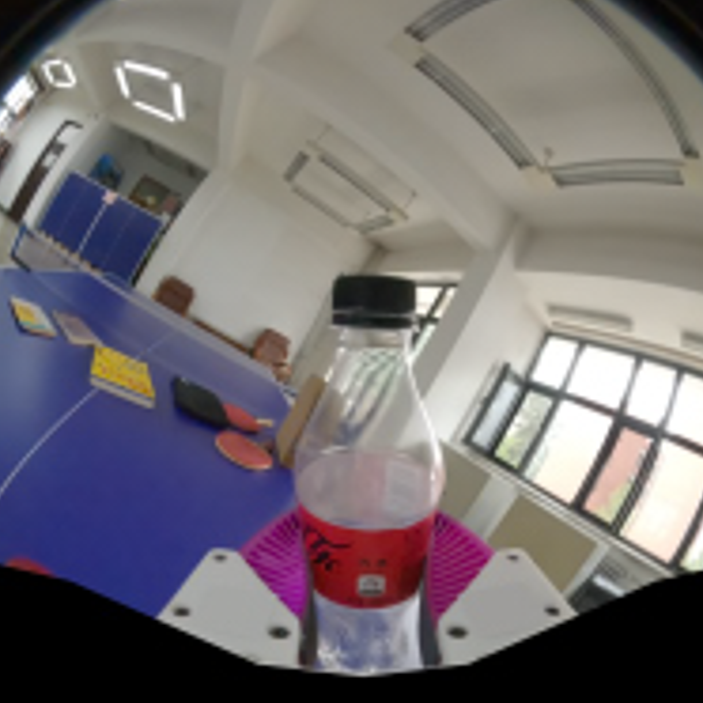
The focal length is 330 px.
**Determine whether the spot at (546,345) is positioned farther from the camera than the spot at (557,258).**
yep

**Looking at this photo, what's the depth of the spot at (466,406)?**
3.56m

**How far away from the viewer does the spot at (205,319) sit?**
6.02m

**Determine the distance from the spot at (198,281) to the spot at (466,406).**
5.23m

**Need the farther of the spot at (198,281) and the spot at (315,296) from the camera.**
the spot at (315,296)

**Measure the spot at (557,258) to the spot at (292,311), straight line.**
5.06m

